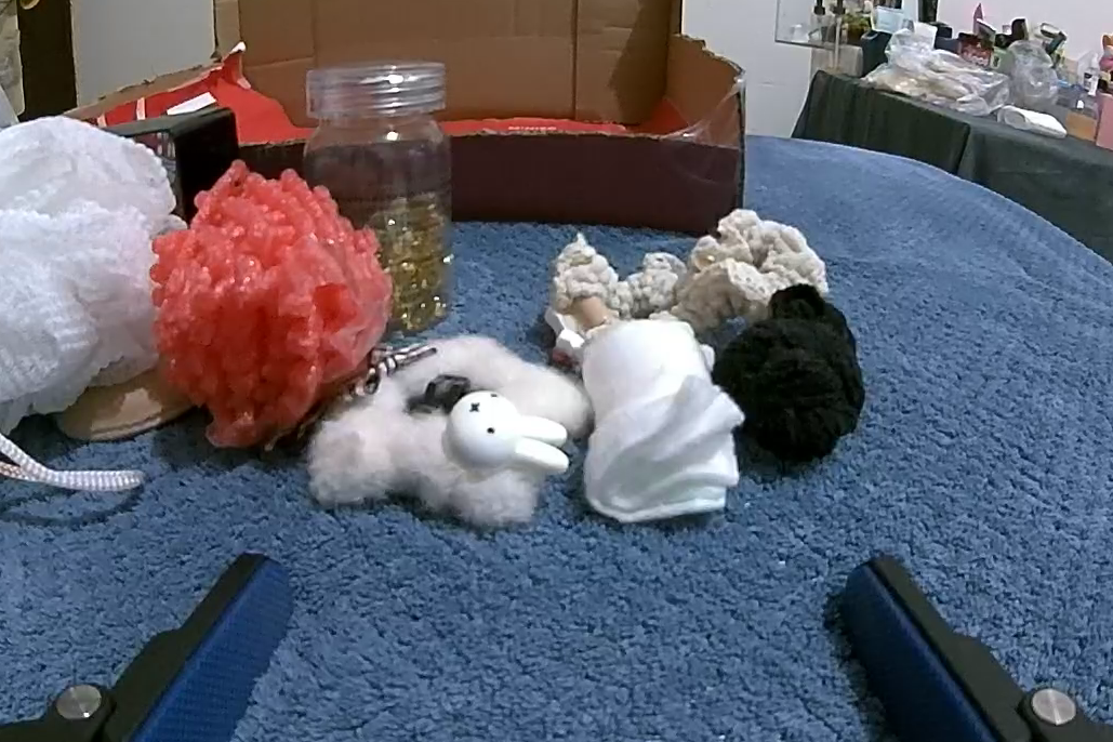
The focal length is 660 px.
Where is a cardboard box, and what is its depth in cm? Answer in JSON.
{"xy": [580, 101], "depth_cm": 47.9}
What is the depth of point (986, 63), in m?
1.004
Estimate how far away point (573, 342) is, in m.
0.172
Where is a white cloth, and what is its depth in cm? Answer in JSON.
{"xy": [659, 456], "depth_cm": 11.7}
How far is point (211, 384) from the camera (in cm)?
11.7
